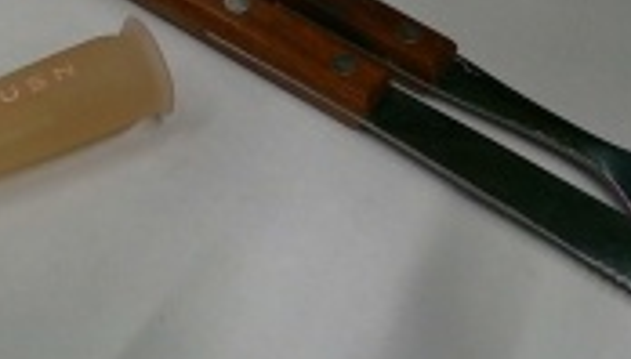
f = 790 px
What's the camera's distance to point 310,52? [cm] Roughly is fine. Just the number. 17
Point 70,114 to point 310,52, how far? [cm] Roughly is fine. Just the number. 5
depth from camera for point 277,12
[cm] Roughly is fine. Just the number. 17
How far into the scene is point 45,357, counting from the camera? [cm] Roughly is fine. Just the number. 13
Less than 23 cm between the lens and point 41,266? yes
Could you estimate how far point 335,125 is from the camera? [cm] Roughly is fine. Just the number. 17
